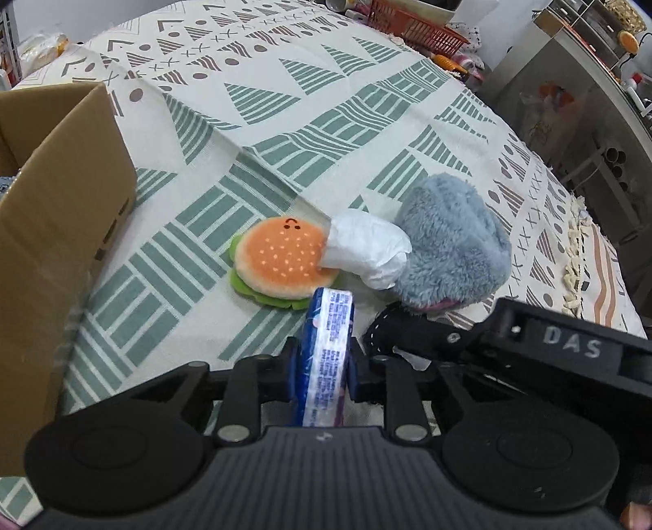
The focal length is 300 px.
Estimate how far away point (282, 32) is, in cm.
31.5
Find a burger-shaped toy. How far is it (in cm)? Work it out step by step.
Pixel: (277, 256)
Opposite edges: (230, 256), (319, 266)
Apparent size = sqrt((319 - 230)^2 + (266 - 256)^2) = 90 px
Real size ≈ 4.8 cm
Distance from the camera = focal length * real size / apparent size = 300 * 4.8 / 90 = 16.0 cm
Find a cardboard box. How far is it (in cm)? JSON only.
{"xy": [69, 212], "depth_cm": 10.5}
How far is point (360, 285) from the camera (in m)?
0.186
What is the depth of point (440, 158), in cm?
27.4
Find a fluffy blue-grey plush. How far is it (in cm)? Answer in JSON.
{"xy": [460, 258], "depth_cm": 14.4}
